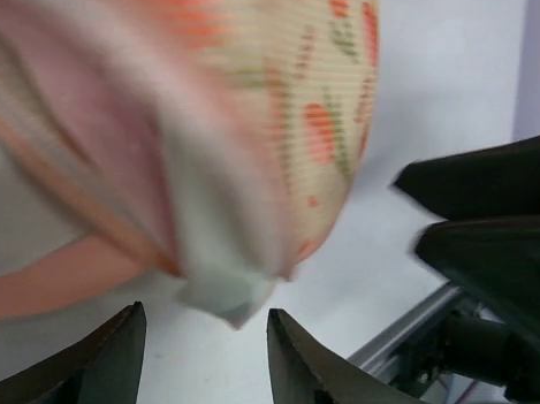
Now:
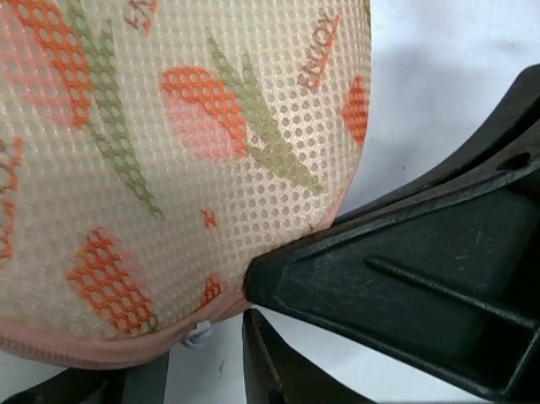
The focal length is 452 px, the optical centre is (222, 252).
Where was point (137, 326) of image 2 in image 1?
moved
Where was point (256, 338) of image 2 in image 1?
on the gripper
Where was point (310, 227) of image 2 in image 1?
moved
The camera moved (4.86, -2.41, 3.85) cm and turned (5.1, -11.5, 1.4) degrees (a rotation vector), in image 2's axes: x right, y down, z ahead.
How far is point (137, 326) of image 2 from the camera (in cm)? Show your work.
In image 1: it moved, so can't triangulate
Estimated depth ~ 9.3 cm
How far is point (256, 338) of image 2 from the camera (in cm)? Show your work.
In image 1: it moves with the camera, so can't triangulate
Estimated depth ~ 11.3 cm
